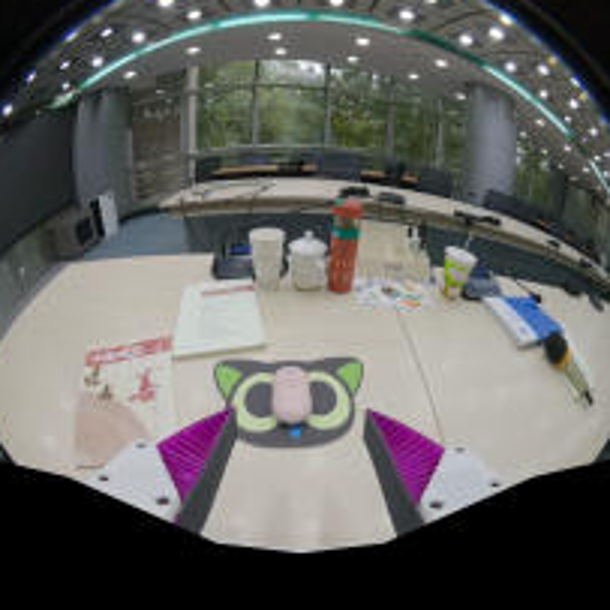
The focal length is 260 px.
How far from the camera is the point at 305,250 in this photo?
58.5 centimetres

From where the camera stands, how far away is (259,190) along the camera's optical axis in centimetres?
173.3

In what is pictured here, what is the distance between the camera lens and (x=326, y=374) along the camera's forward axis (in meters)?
0.433

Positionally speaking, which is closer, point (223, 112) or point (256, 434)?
point (256, 434)

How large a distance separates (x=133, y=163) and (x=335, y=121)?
413.5 cm

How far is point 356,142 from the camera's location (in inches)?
173.83

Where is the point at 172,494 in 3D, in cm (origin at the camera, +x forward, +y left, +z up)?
(6.3, 4.5, -6.4)

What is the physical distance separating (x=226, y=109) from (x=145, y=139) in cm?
176.0

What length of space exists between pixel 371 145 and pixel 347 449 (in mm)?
5494

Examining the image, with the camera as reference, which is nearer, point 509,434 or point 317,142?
point 509,434

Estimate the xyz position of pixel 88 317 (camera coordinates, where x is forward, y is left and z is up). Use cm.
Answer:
(52.1, 57.8, -2.5)

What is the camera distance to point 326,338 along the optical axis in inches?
20.16

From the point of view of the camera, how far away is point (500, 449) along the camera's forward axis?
28.7 centimetres

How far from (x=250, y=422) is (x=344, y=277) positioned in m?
0.397

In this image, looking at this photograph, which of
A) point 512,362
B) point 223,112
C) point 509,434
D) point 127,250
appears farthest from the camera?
point 223,112

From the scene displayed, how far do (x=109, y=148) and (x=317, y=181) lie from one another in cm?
412.6

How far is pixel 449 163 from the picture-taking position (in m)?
4.459

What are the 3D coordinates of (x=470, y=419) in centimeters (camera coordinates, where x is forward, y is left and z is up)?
(34.8, -28.2, -19.0)

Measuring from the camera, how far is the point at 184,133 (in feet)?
12.556

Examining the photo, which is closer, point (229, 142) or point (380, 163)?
point (229, 142)

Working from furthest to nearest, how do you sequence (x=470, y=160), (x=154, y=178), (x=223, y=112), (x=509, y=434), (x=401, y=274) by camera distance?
(x=154, y=178)
(x=223, y=112)
(x=470, y=160)
(x=401, y=274)
(x=509, y=434)

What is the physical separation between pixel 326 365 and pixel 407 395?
0.151m

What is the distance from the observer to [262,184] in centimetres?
198.7
